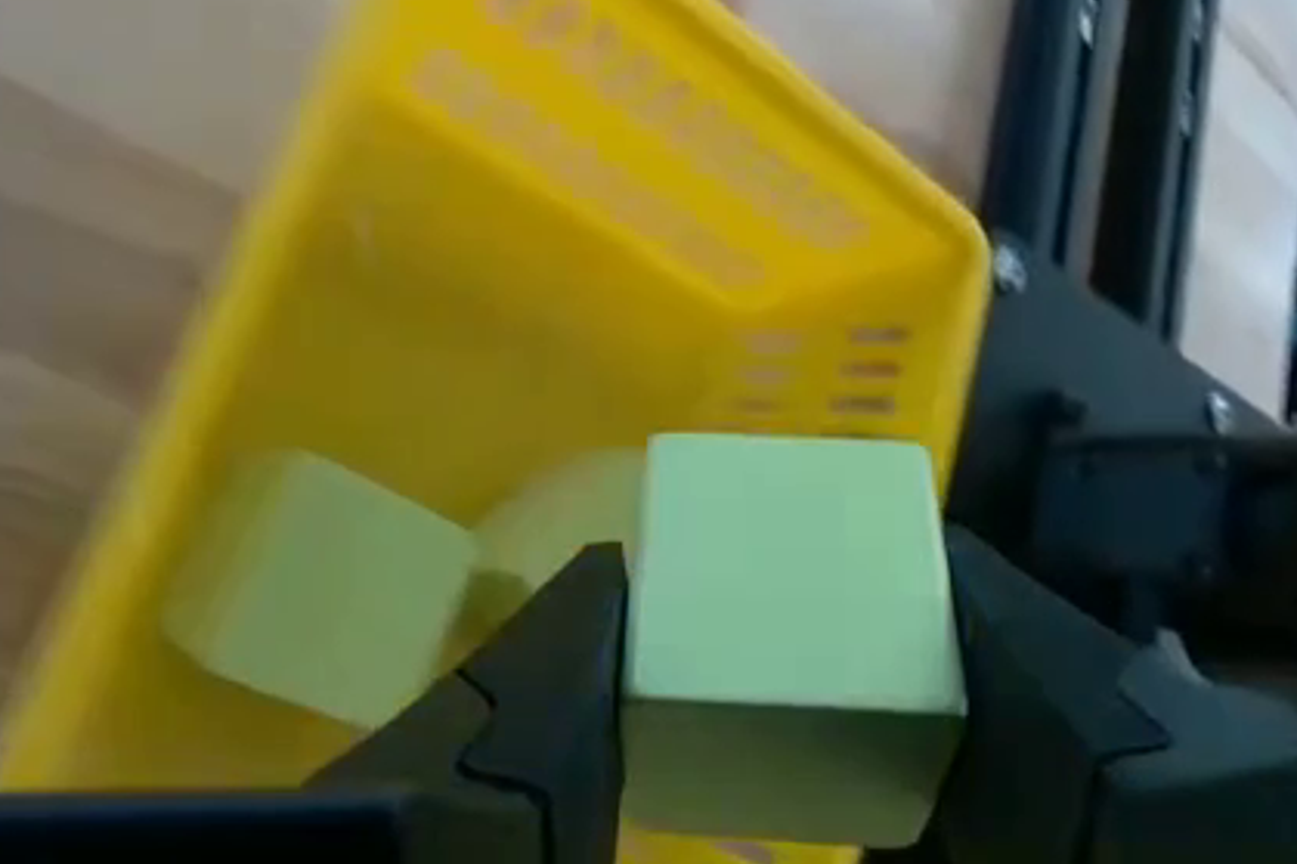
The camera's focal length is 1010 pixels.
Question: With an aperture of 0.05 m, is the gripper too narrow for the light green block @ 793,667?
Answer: No.

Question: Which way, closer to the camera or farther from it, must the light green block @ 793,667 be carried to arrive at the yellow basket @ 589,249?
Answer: Farther.

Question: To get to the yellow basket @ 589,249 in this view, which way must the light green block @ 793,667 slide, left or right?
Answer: Left.

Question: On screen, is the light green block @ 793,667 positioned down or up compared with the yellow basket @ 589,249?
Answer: Down.

